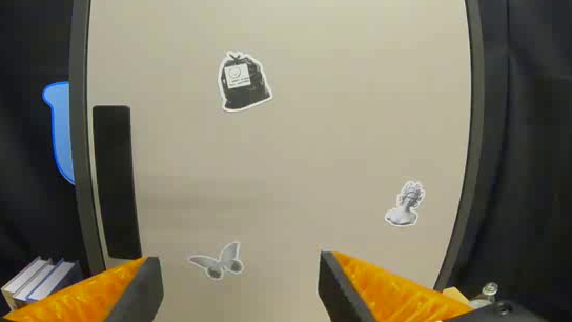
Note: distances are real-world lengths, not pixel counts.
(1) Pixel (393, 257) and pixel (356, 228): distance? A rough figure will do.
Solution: Around 6cm, point to point.
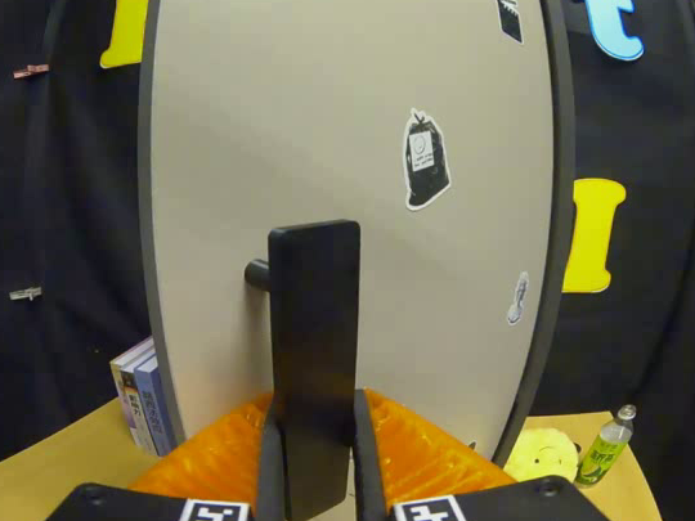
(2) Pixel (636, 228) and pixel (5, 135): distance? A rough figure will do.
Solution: Around 160cm, point to point.
